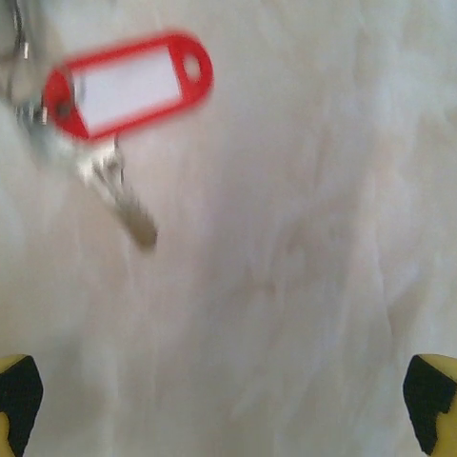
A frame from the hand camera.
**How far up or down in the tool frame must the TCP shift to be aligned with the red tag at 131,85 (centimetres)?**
up: 6.4

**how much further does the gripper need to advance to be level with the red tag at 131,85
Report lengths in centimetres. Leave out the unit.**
4.4

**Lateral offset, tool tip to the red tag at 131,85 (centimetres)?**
left: 2.6

